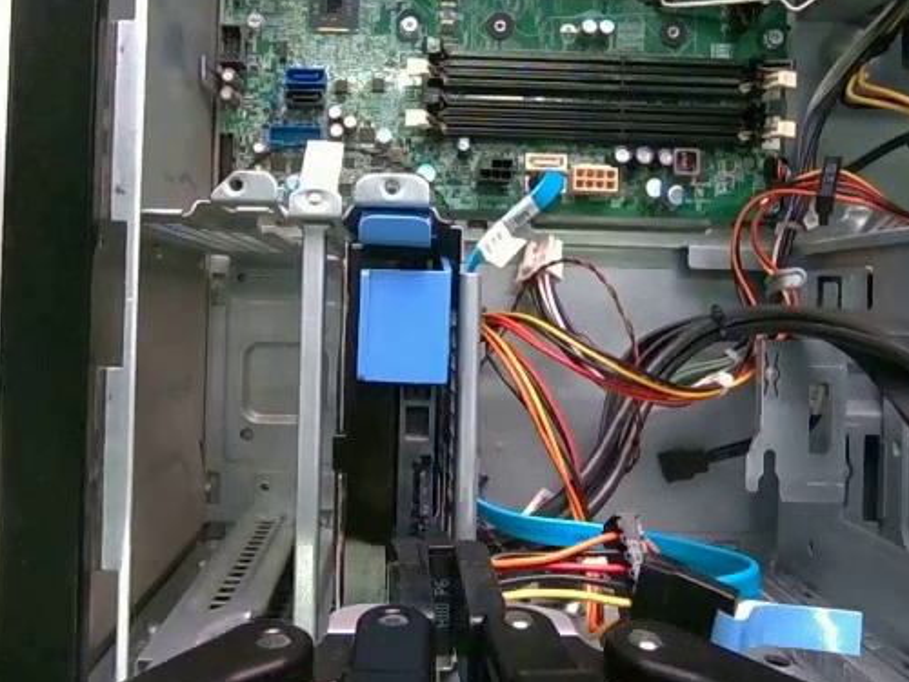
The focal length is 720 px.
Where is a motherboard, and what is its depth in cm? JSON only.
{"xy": [449, 11], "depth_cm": 30.8}
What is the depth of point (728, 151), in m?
0.308
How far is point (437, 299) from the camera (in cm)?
16.7
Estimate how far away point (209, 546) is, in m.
0.287
